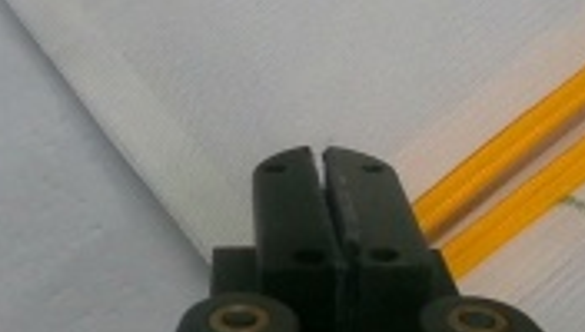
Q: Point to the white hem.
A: x=64, y=44
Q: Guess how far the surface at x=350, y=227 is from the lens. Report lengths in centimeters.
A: 8.5
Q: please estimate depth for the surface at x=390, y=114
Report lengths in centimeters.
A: 13.0
